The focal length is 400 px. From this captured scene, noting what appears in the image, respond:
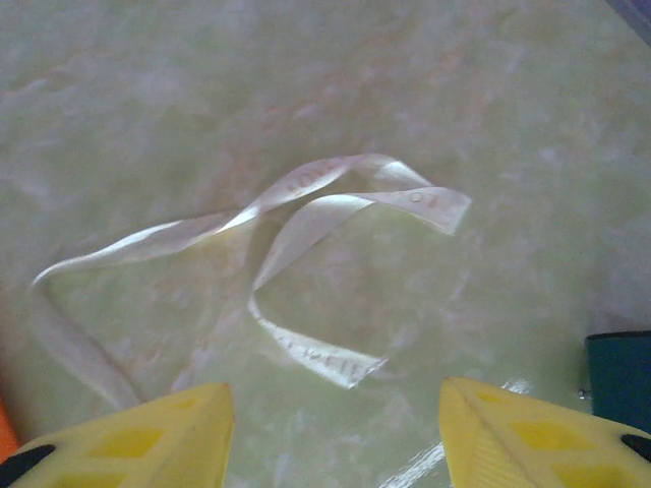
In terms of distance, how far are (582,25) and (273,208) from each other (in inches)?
9.76

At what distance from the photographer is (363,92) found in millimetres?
276

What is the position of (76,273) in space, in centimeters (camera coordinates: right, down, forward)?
(-17.8, 2.1, 27.8)

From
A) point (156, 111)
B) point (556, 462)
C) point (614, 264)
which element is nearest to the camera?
point (556, 462)

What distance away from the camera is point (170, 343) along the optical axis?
270 mm

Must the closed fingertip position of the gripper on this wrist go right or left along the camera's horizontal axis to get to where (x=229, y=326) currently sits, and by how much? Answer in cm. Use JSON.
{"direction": "left", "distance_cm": 6.9}

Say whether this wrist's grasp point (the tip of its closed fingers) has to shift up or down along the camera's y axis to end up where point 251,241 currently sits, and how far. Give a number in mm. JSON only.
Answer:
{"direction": "up", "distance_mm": 39}

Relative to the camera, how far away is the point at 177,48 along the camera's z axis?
0.287m

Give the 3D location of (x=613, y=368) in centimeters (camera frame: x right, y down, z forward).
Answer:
(15.7, 6.8, 21.5)

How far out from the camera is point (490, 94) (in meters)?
0.270

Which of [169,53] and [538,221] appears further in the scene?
[169,53]

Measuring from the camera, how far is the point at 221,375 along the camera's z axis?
0.267m

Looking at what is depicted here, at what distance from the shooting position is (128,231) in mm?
278

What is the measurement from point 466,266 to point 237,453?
0.197m

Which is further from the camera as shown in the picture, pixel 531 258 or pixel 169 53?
pixel 169 53

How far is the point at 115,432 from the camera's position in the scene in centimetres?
7.1

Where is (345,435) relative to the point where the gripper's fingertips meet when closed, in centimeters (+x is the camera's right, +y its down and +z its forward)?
(0.9, 8.9, 16.6)

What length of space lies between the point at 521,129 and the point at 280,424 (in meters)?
0.256

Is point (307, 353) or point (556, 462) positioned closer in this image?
point (556, 462)

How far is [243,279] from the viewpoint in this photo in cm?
27.1

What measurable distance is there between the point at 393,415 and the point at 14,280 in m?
0.281

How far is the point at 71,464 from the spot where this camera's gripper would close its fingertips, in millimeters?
53

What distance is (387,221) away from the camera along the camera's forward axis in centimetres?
26.8

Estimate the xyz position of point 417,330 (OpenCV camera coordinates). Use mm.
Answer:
(59, 57, 261)

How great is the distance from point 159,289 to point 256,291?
69 mm

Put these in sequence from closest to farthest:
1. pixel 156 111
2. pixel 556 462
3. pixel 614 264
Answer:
pixel 556 462 → pixel 614 264 → pixel 156 111

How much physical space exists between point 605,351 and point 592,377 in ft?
0.069
